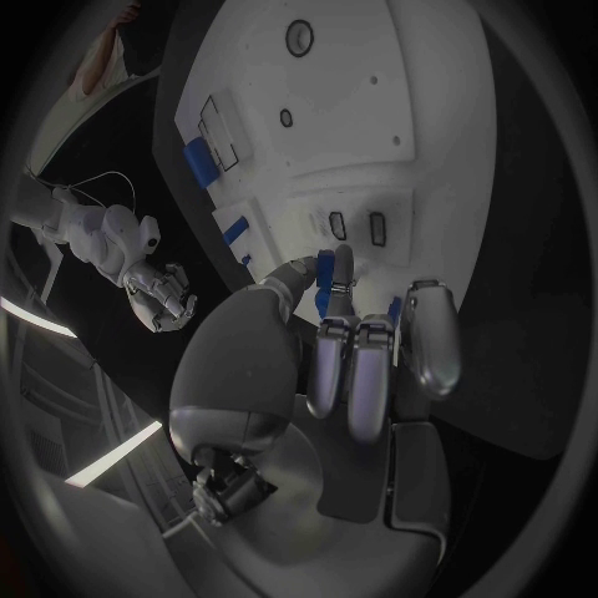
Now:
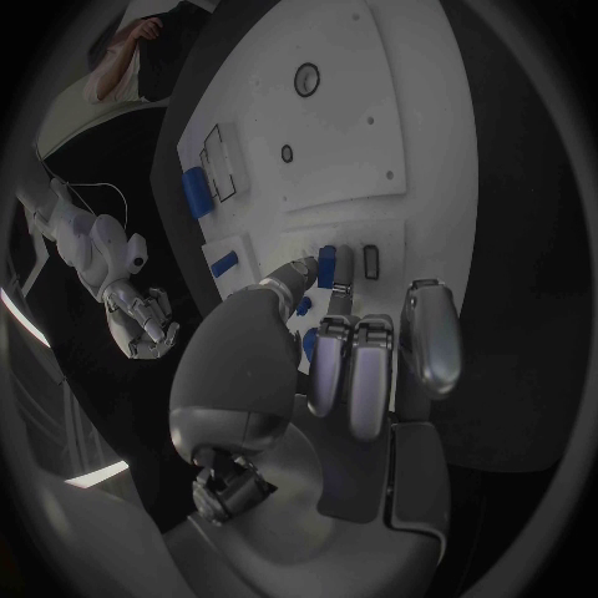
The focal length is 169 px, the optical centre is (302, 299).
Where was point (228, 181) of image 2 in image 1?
[230, 150]
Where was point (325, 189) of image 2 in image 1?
[328, 155]
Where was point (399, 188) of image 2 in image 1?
[407, 155]
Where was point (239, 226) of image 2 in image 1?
[247, 191]
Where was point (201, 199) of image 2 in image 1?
[205, 170]
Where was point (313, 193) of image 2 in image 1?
[316, 159]
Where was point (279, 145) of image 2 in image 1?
[277, 110]
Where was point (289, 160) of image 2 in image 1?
[289, 124]
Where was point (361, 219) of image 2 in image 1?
[368, 185]
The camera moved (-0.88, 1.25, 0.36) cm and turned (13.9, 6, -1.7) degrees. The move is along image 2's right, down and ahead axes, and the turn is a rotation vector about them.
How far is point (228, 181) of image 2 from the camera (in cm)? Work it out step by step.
Match in image 1: (230, 150)
Lens distortion: too large to triangulate
Depth ≈ 15.8 cm
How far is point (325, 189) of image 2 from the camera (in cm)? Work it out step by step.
Match in image 1: (328, 155)
Lens distortion: too large to triangulate
Depth ≈ 11.9 cm
